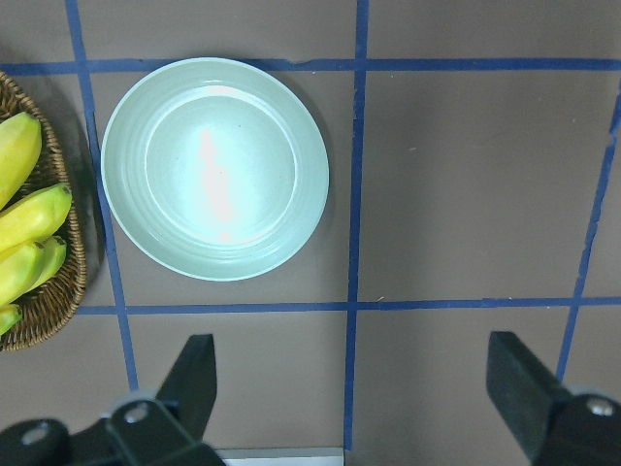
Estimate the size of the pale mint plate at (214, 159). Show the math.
Actual span ≈ 19.6 cm
Opposite edges: (102, 169), (327, 169)
Apparent span = 327 - 102 = 225 px
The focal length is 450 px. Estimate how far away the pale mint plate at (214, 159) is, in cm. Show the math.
Depth = focal length · actual span / apparent span = 450 · 19.6 / 225 = 39.2 cm
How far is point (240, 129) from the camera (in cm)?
40.2
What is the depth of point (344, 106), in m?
0.405
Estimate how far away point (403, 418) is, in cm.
53.0
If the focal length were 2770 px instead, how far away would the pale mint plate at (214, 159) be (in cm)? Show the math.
Depth = focal length · actual span / apparent span = 2770 · 19.6 / 225 = 241.3 cm
